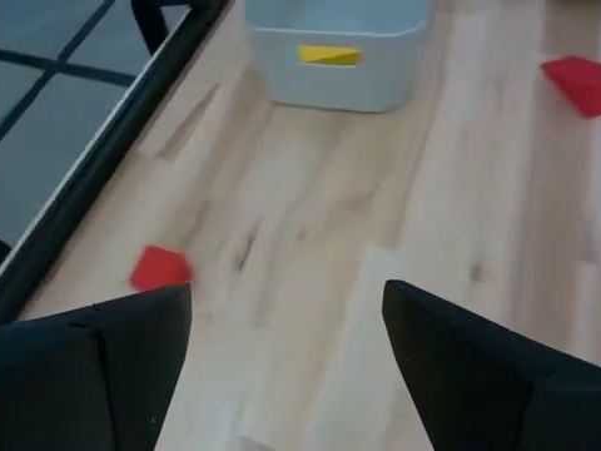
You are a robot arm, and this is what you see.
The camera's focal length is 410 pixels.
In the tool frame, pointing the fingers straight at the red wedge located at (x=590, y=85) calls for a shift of 10.0 inches right and 2.1 inches up.
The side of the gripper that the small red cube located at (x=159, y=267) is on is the left.
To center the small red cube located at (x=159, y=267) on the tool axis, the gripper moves 2.9 inches left and 2.6 inches down.
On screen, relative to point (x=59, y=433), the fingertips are higher.
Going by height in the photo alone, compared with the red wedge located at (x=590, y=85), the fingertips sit lower.
